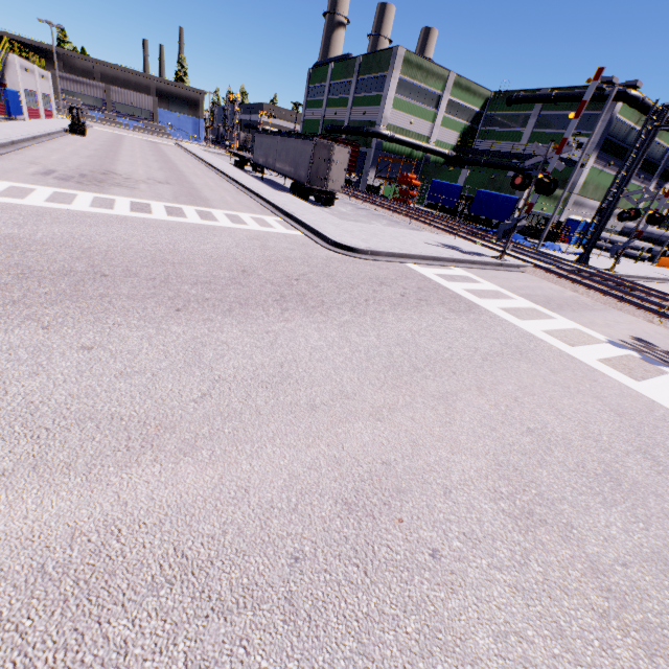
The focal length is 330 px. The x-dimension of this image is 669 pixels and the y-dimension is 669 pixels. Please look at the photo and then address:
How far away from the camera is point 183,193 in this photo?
15.4 m

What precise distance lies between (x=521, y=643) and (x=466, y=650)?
1.44 ft

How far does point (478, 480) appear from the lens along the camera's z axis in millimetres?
3635

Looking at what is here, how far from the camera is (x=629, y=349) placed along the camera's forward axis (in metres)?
8.85

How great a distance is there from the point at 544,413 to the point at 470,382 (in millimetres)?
1124

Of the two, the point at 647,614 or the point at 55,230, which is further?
the point at 55,230

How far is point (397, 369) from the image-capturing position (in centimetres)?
538

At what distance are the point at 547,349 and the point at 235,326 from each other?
22.2ft

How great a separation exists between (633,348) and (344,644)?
1066 centimetres

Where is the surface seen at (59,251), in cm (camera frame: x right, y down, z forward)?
(-550, -166, 668)

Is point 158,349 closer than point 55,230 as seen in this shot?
Yes

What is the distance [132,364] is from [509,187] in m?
40.0

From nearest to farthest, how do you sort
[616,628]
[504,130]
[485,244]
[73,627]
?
[73,627]
[616,628]
[485,244]
[504,130]

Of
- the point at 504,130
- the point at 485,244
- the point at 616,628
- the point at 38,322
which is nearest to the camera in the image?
the point at 616,628

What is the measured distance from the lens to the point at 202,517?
8.73 ft

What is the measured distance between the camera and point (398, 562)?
268cm

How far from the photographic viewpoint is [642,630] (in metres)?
2.61

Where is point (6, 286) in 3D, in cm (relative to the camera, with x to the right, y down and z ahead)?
(-499, -72, 509)

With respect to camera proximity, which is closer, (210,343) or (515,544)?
(515,544)

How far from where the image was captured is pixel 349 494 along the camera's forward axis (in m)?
3.13

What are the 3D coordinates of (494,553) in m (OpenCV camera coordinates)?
(1.40, 1.91, 2.92)

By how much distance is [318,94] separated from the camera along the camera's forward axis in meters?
52.9

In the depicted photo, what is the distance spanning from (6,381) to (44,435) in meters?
1.01
